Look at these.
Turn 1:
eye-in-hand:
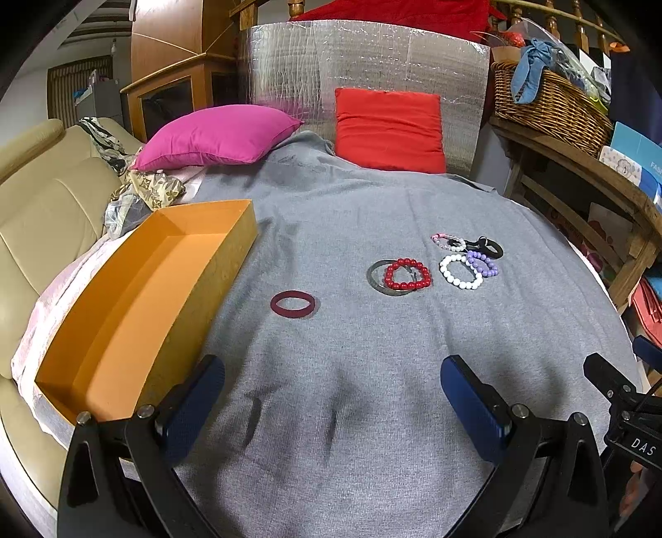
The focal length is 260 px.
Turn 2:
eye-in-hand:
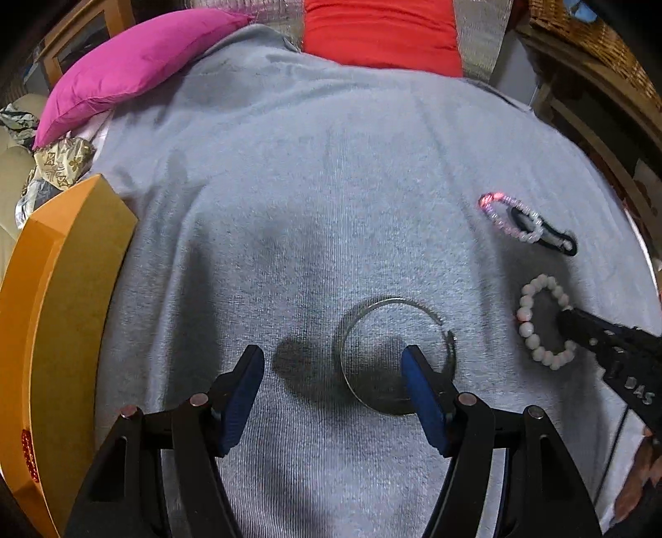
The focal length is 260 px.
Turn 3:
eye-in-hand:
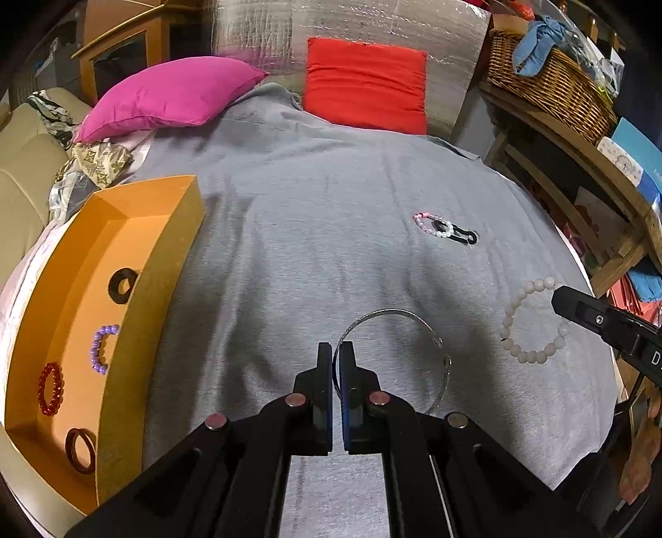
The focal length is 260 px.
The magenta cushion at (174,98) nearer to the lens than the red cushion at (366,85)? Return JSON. {"estimate": true}
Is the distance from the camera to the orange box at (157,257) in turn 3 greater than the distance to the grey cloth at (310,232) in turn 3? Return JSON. {"estimate": false}
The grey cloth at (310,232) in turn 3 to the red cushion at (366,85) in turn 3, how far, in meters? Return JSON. {"estimate_m": 0.644}
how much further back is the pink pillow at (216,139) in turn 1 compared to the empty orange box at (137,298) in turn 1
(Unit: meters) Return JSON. {"estimate_m": 0.160}
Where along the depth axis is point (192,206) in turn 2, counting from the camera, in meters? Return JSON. {"estimate_m": 0.173}
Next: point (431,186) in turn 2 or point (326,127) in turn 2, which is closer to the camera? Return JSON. {"estimate": "point (431,186) in turn 2"}
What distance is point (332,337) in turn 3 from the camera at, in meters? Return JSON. {"estimate_m": 0.223}
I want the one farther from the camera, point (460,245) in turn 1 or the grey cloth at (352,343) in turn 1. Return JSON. {"estimate": "point (460,245) in turn 1"}
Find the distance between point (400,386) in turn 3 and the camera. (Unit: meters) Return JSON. {"estimate_m": 0.199}
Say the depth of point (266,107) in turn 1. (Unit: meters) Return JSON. {"estimate_m": 0.605}
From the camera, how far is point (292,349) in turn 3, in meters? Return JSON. {"estimate_m": 0.214}
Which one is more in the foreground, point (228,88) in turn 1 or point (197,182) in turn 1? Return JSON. {"estimate": "point (197,182) in turn 1"}
